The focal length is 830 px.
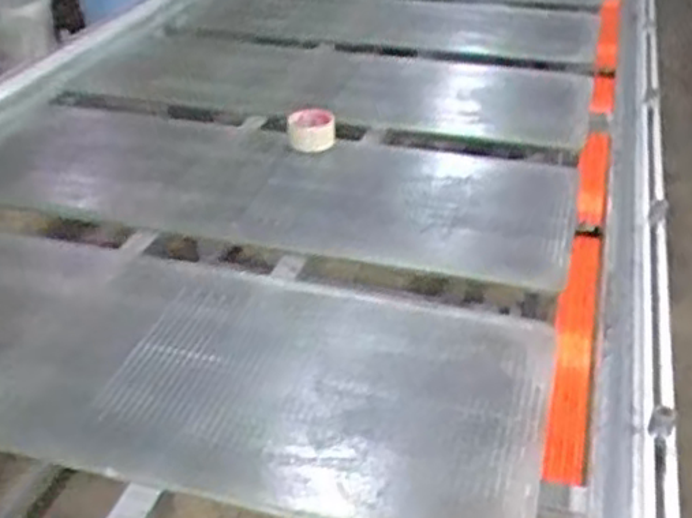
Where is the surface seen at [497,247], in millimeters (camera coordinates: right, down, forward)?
(243, -19, 1338)

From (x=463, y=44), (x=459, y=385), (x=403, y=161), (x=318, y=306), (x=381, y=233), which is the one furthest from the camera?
(x=463, y=44)

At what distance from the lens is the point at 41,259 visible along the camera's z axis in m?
1.239

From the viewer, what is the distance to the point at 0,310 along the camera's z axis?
110.2 cm

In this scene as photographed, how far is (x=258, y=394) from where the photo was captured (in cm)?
99.2

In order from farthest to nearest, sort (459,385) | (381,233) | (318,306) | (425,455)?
(381,233), (318,306), (459,385), (425,455)

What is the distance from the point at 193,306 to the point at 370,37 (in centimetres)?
112.6

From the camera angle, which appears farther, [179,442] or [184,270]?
[184,270]

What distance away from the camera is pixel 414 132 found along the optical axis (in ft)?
5.753

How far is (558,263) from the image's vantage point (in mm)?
1243

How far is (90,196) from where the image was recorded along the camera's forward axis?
1448mm

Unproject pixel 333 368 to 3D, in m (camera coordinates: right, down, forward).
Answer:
(-0.015, 0.136, 1.032)

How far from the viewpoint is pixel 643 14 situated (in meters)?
2.244

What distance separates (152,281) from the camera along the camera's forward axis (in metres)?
1.196

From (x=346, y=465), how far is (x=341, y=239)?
0.490m

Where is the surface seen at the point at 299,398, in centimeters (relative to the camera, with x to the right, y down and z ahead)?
(-5.5, 16.6, 98.8)

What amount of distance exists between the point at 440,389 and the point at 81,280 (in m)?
0.542

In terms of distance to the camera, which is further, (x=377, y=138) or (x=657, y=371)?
(x=377, y=138)

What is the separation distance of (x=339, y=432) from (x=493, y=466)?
174 mm

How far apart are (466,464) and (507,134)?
0.999m

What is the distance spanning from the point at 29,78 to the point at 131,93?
218 mm

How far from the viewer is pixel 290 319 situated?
1125mm

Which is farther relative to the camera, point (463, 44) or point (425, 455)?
point (463, 44)
